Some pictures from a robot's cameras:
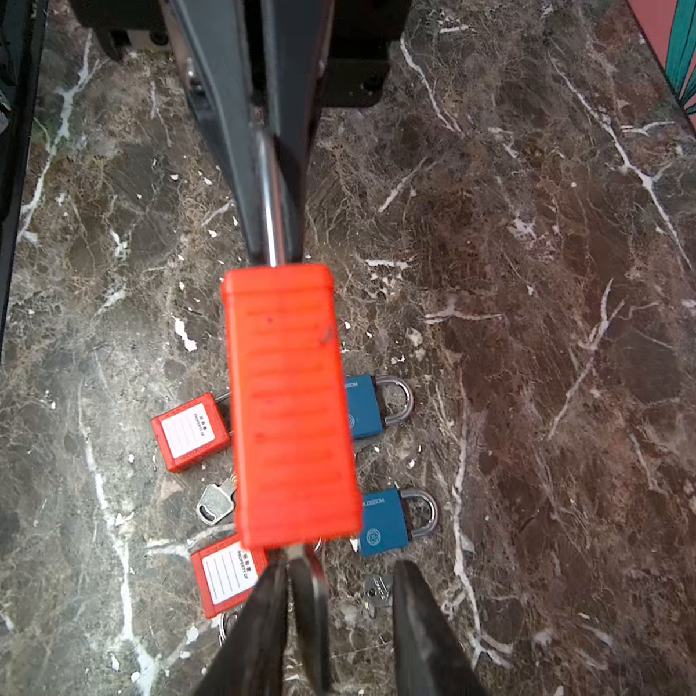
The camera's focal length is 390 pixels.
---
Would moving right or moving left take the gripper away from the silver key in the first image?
right
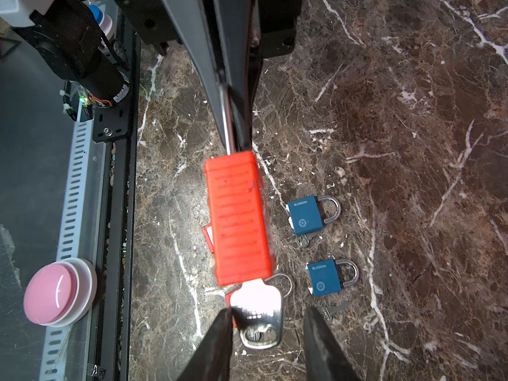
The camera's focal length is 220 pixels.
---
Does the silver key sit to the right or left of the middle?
right
